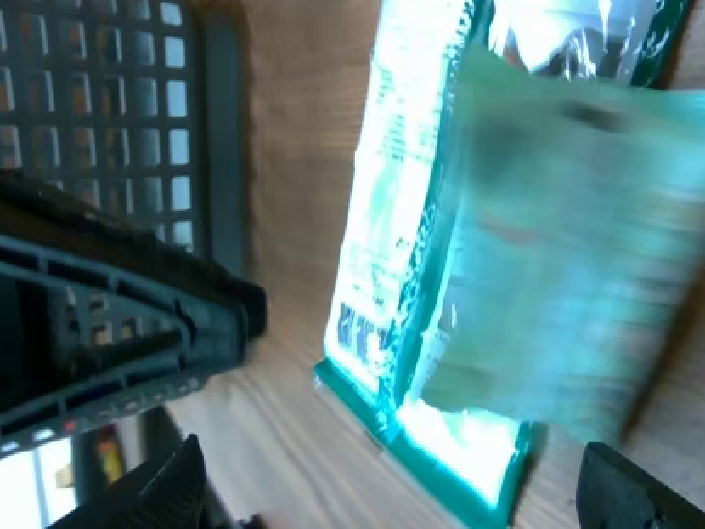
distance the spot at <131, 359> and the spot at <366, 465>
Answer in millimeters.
Roughly 228 millimeters.
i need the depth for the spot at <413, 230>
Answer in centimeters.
I'd estimate 24.6 centimeters.
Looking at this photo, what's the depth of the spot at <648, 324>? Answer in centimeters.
About 16.5 centimeters from the camera.
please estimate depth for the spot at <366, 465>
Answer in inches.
Roughly 13.3 inches from the viewpoint.
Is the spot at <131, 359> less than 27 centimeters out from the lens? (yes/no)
Yes
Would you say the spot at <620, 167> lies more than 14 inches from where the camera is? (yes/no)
No
